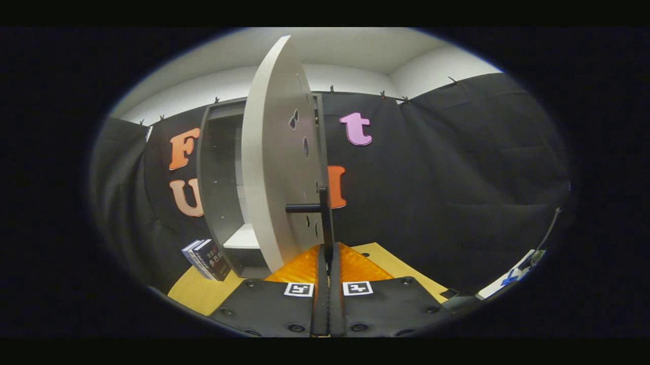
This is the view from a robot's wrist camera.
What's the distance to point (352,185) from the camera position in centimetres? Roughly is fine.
101 cm
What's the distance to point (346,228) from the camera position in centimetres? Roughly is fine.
104 cm
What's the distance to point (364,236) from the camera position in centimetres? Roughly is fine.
106 cm
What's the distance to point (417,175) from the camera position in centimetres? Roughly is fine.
108 cm
